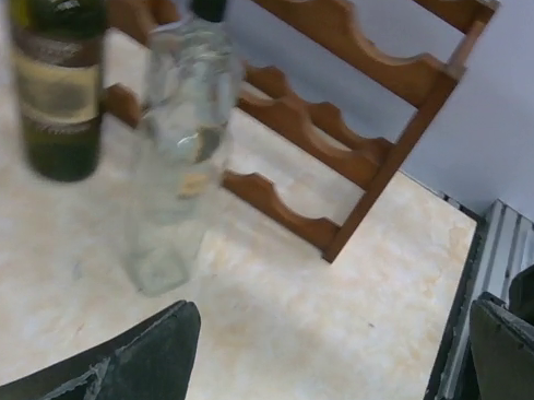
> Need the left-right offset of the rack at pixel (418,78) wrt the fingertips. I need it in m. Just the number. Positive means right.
0.072
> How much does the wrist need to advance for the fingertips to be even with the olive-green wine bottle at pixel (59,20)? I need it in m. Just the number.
0.281
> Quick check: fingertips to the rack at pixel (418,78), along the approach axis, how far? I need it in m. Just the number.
0.284
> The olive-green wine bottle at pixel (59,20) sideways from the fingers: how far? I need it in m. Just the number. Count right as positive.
-0.207
